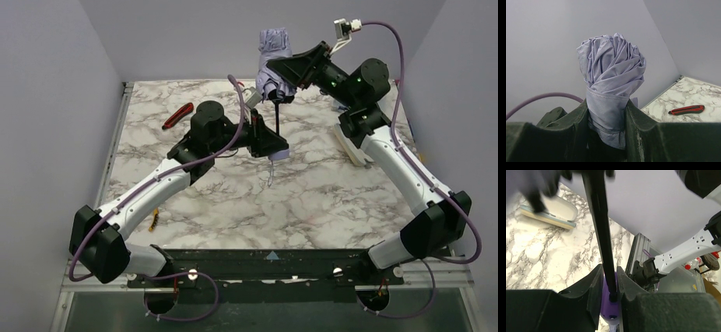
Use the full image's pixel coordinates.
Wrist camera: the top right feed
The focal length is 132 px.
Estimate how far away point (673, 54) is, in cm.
80.9
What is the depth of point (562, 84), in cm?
70.3
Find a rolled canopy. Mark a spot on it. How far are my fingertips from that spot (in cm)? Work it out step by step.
Where the fingertips would meet: at (608, 99), depth ≈ 14.9 cm
Rolled canopy: at (610, 84), depth ≈ 10.2 cm
Ahead = object depth - fingertip depth = 10.2 - 14.9 = -4.7 cm
Right of the fingertips ≈ 0.3 cm
Down from the fingertips ≈ -1.7 cm
Distance = √(ahead² + right² + down²) = √((-4.7)² + 0.3² + (-1.7)²) = 5.0 cm
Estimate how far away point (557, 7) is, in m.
0.60
